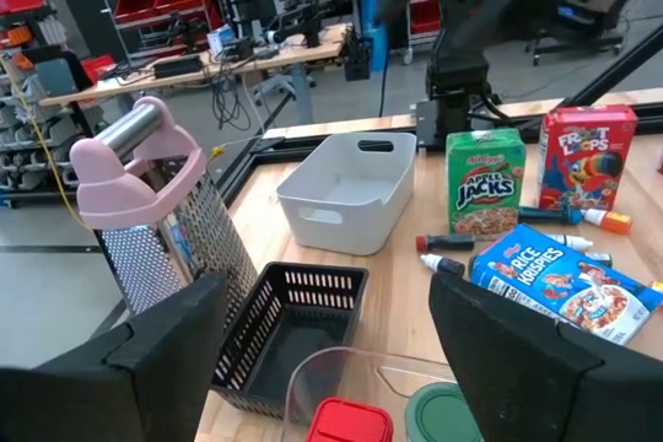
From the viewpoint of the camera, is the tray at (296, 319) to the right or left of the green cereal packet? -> left
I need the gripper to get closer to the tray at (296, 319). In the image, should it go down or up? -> down
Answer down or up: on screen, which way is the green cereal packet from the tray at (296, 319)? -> up
